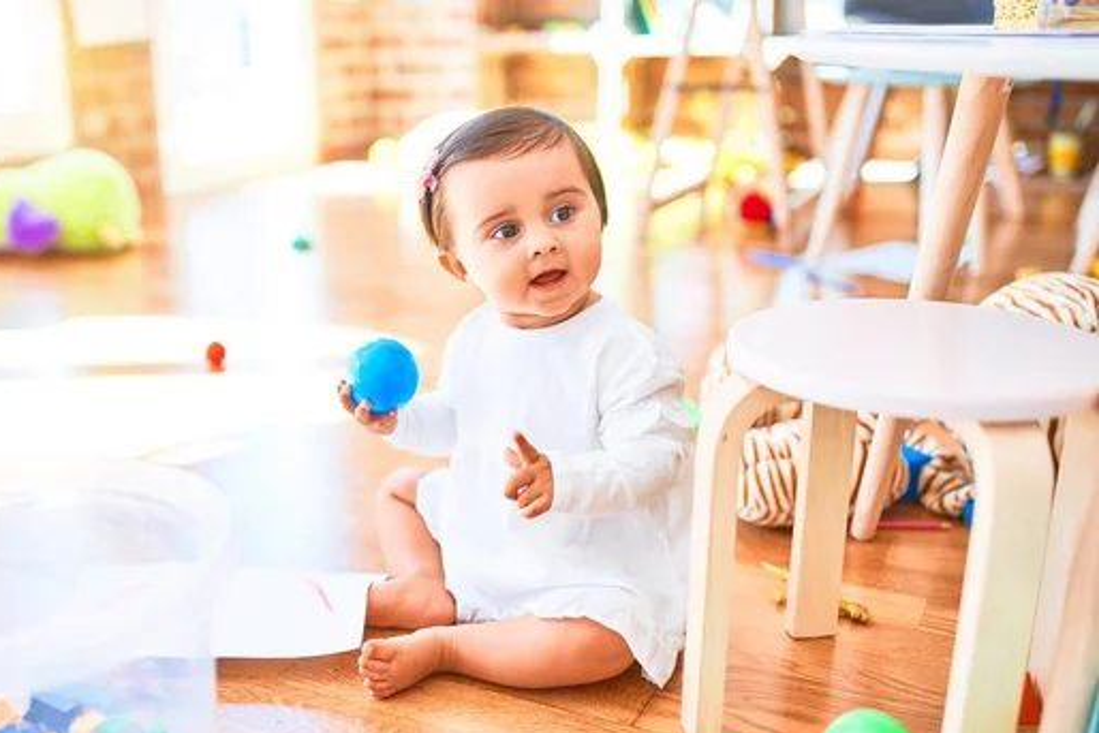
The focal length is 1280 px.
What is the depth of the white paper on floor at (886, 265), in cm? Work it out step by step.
Edges: (819, 262), (970, 262)
Real span ~ 28.1 cm
Apparent span = 970 - 819 = 151 px
Distance from the camera = focal length * real span / apparent span = 1280 * 28.1 / 151 = 238.2 cm
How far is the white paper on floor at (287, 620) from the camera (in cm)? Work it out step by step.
Edges: (215, 612), (365, 618)
Real span ~ 13.1 cm
Apparent span = sqrt((365 - 215)**2 + (618 - 612)**2) = 150 px
Distance from the camera = focal length * real span / apparent span = 1280 * 13.1 / 150 = 111.8 cm
